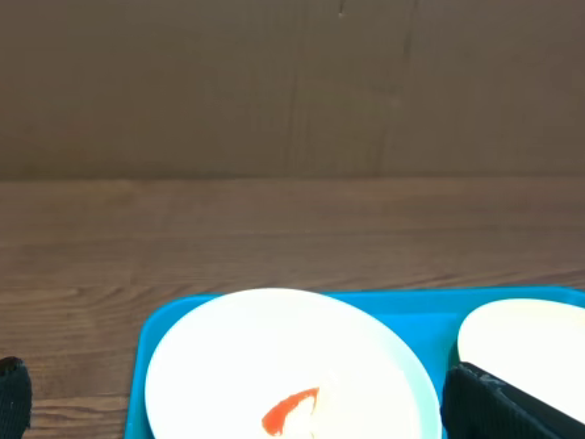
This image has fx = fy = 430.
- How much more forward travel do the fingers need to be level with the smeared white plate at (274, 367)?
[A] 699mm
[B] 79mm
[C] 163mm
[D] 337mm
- C
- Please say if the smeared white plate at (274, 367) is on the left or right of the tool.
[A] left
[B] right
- B
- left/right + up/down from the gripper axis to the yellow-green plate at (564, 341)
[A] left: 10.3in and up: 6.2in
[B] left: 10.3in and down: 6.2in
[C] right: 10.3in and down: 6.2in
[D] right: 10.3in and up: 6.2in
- C
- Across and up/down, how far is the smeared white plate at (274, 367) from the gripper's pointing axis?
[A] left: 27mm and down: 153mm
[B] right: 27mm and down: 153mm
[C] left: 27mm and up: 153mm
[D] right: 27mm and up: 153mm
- B
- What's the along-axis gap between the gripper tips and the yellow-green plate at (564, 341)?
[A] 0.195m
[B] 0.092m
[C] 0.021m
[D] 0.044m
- A
